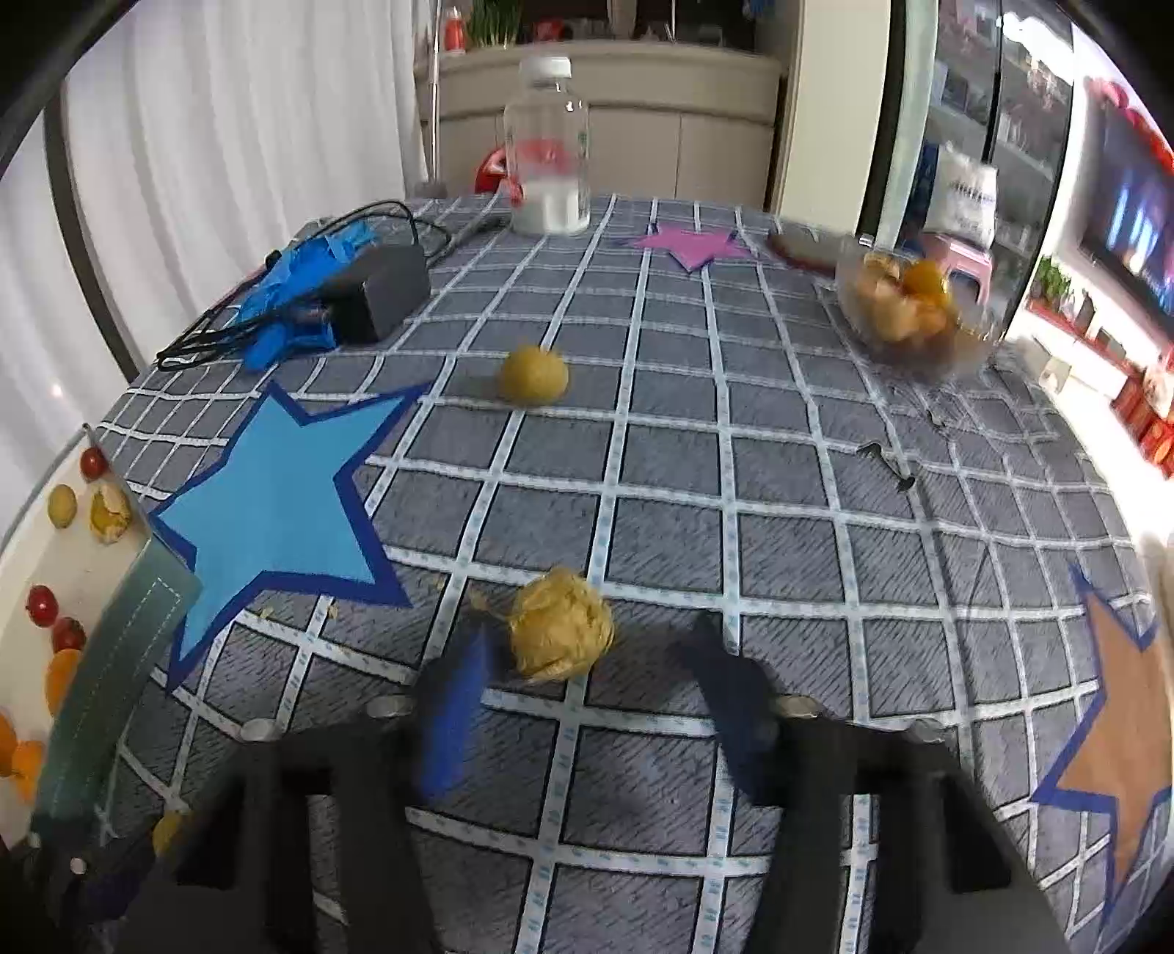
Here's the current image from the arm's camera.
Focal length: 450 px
(1) how wide is the papery husked physalis at (562, 624), more than 10 millimeters?
Solution: Yes.
(2) Which sits further from the lens, the plastic bottle at (547, 173) or the papery husked physalis at (562, 624)? Answer in a sentence.
Solution: That's the plastic bottle.
